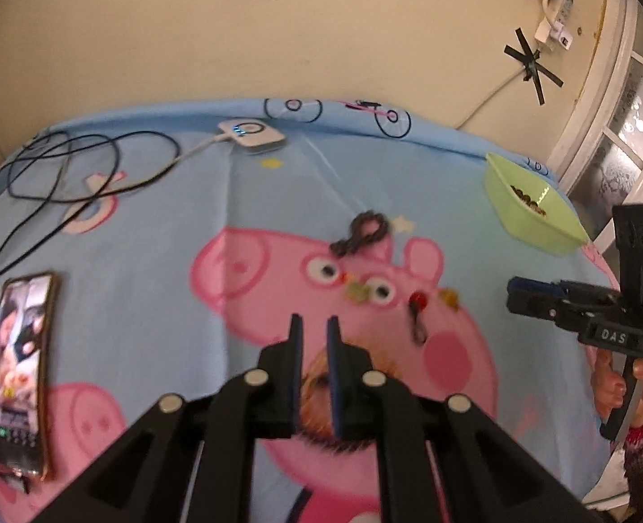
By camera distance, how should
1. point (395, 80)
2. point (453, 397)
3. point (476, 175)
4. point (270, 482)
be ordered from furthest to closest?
point (476, 175) → point (395, 80) → point (270, 482) → point (453, 397)

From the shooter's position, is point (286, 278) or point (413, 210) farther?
point (413, 210)

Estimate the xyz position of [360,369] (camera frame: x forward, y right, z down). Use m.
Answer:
(0.084, 0.013, 0.035)

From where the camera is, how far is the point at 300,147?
0.32 metres

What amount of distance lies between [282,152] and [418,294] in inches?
8.76

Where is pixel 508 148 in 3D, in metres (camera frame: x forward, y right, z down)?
(0.489, 0.428, -0.256)

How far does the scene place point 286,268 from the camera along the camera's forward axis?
0.20 metres

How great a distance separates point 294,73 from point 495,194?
330mm

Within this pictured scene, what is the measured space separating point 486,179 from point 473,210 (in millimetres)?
104

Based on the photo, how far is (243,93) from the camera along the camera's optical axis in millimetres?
332

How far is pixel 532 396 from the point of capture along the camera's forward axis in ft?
0.52

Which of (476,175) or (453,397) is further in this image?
(476,175)

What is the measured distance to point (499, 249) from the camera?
0.892 feet

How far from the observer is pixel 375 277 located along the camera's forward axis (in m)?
0.21

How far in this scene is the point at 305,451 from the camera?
0.406 ft

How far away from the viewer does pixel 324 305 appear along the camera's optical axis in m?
0.19

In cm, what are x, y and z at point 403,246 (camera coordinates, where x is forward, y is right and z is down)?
(24.0, 7.3, -1.3)

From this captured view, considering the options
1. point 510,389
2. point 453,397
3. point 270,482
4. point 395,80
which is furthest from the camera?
point 395,80

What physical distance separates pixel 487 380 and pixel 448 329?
0.05 meters

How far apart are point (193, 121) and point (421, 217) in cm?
31.3

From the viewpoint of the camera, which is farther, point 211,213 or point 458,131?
point 458,131

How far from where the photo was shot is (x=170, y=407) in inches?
2.41

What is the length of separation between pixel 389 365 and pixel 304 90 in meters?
0.37
